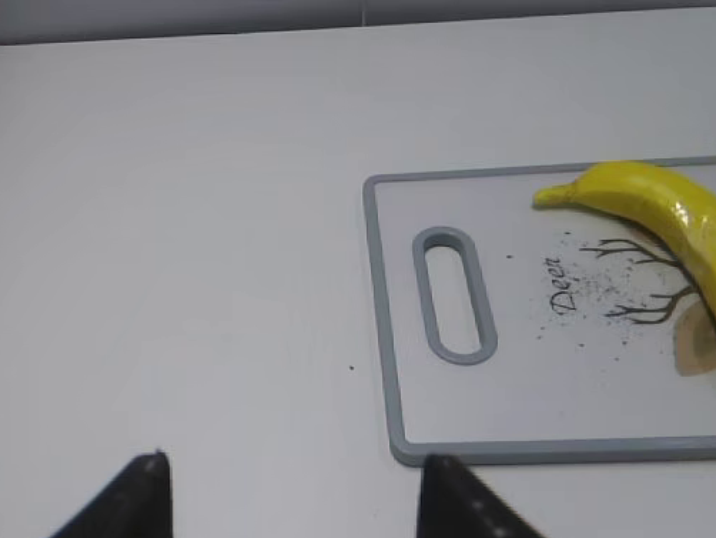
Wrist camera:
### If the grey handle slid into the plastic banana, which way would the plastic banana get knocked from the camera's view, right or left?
right

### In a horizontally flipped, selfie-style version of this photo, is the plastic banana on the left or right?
left

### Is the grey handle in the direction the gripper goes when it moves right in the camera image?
yes

